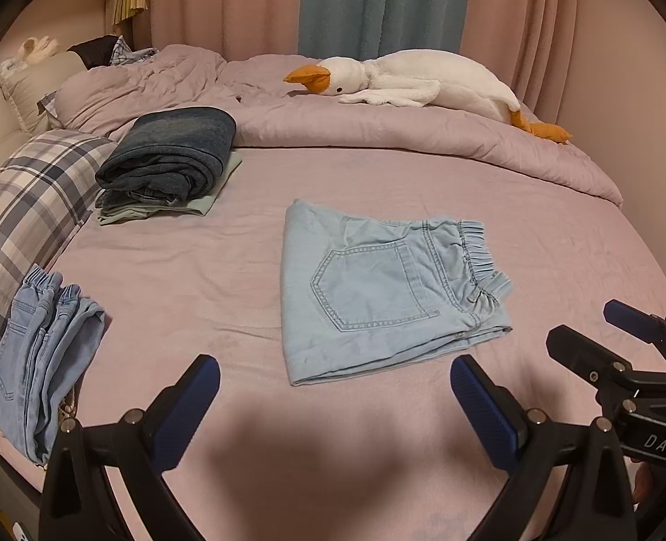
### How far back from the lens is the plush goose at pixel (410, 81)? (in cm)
~59.4 centimetres

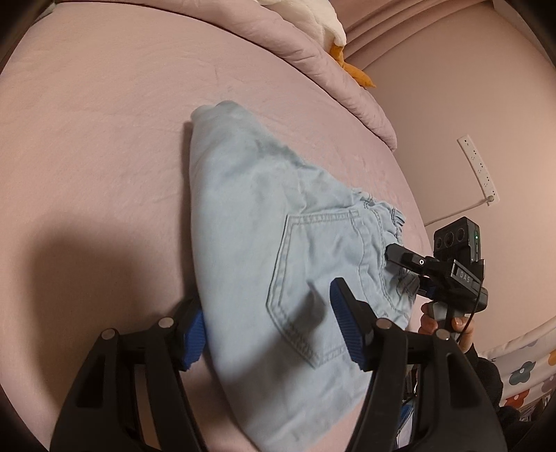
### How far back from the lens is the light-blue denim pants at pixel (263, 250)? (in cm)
~10.7 centimetres

